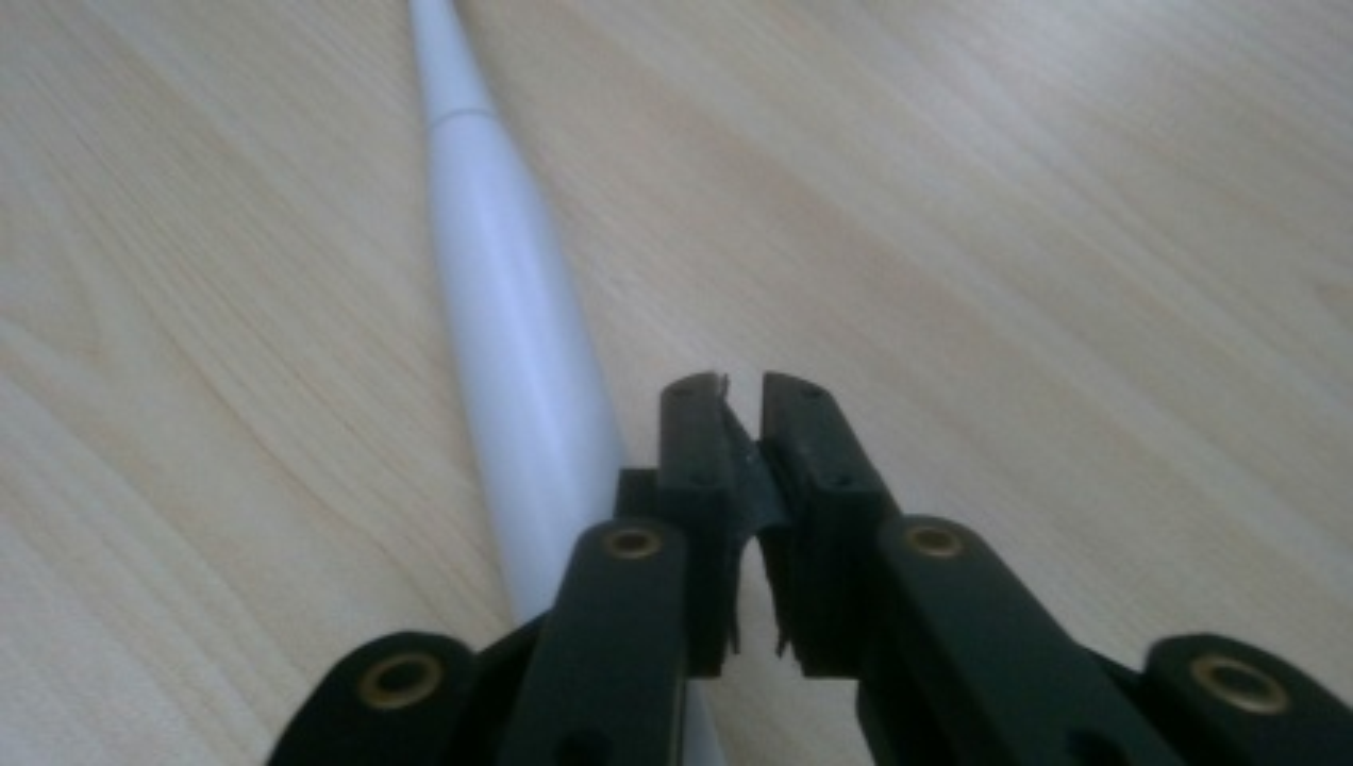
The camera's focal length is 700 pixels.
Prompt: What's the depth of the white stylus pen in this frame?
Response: about 0.117 m

